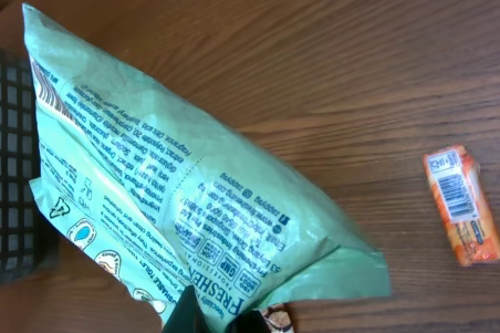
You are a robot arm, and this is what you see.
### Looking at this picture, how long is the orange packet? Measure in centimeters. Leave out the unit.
7

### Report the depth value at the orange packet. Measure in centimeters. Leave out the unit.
23

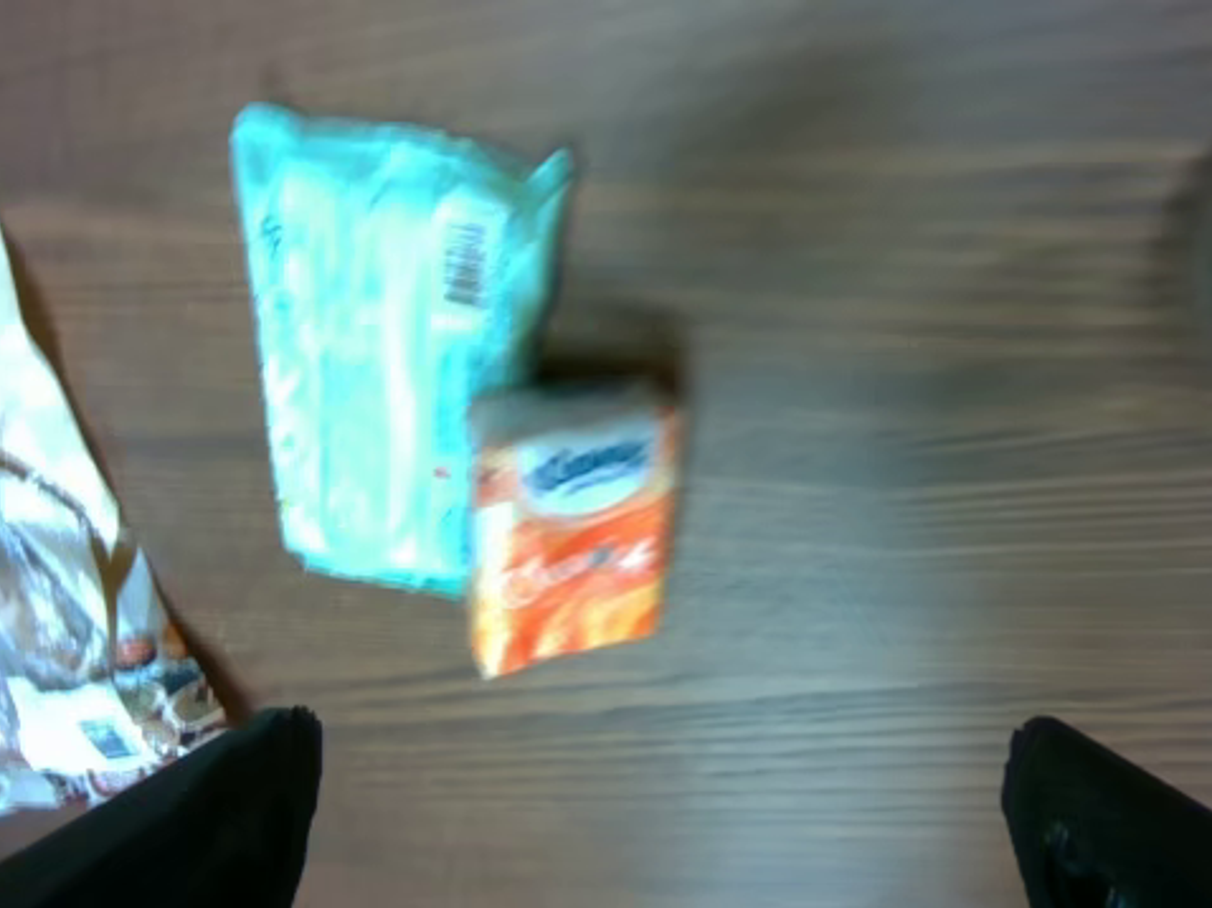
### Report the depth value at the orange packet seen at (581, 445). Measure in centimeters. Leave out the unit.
19

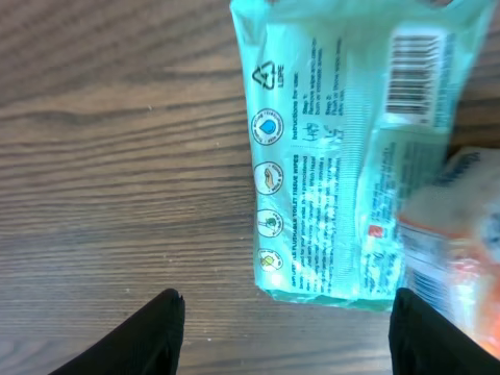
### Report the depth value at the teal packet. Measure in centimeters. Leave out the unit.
11

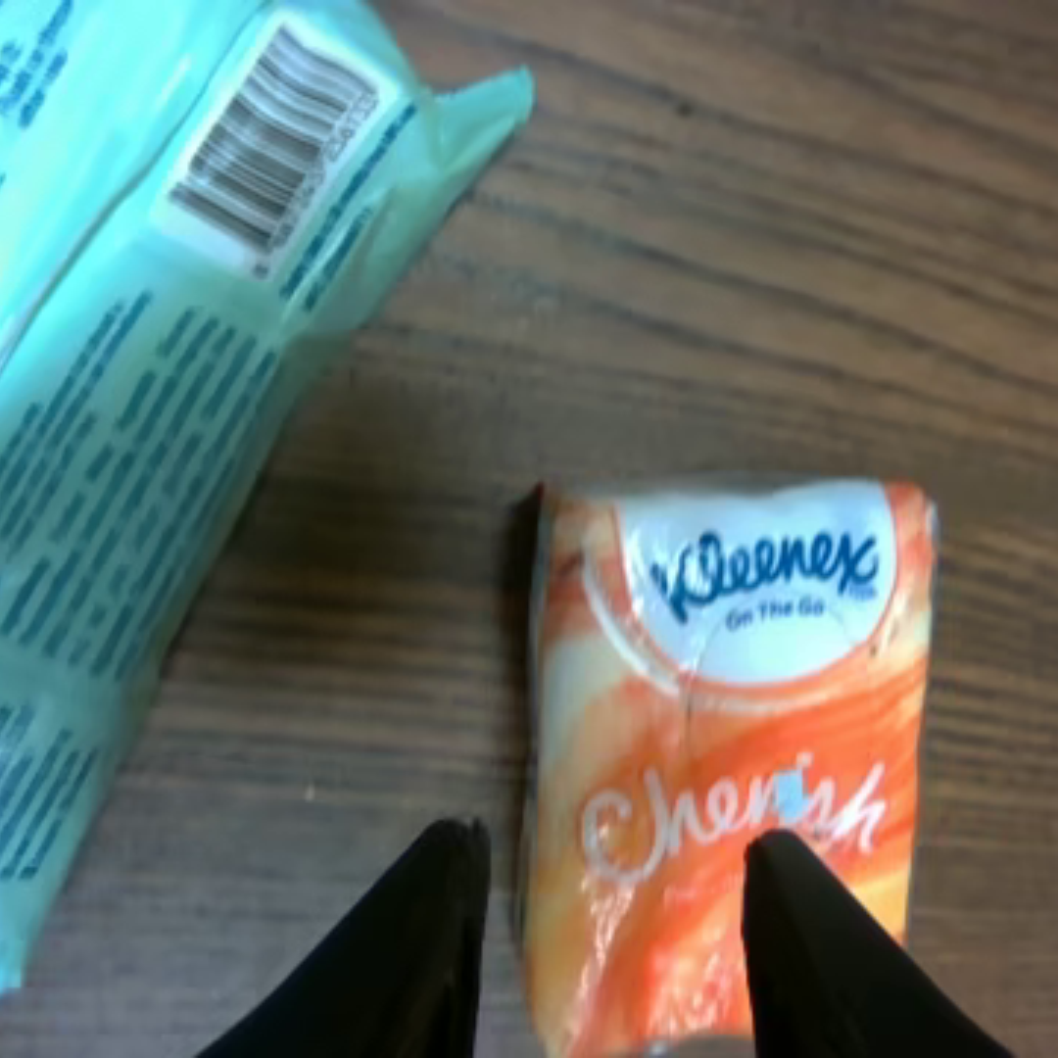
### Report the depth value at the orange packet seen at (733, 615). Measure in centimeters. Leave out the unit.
12

